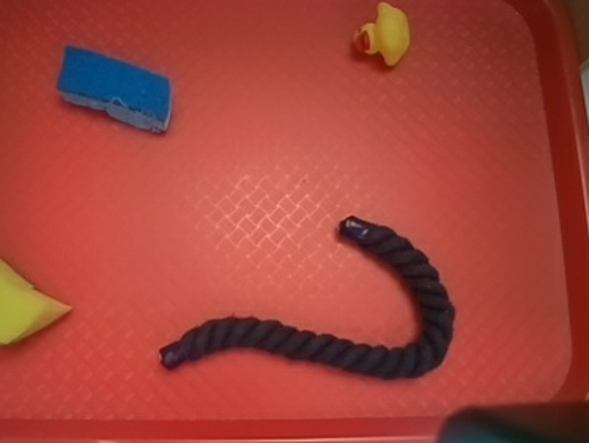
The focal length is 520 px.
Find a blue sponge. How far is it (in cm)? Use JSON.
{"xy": [114, 85], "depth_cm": 28.4}
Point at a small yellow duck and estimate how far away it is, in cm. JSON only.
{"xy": [383, 35], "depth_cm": 29.3}
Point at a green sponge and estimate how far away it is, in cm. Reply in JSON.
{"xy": [0, 301], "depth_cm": 26.1}
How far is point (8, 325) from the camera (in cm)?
26.0
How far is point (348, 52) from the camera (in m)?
0.307
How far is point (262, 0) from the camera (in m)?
0.312
